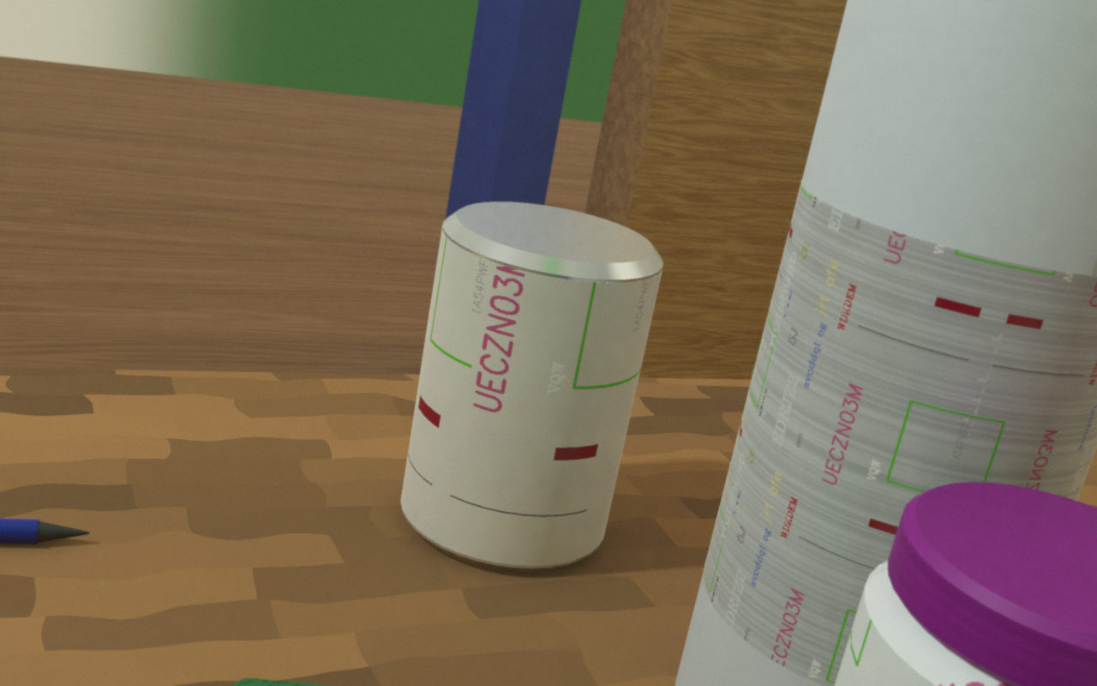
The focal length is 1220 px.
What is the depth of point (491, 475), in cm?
39.2
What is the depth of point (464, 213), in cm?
40.2
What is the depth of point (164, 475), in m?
0.428
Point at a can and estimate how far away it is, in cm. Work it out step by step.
Pixel: (527, 383)
Edges: (498, 570), (559, 208)
Span in pixels = √((559 − 498)² + (570 − 208)²) = 367 px
Physical span ≈ 12.5 cm
Distance from the camera = focal length × physical span / span in pixels = 1220 × 12.5 / 367 = 41.6 cm
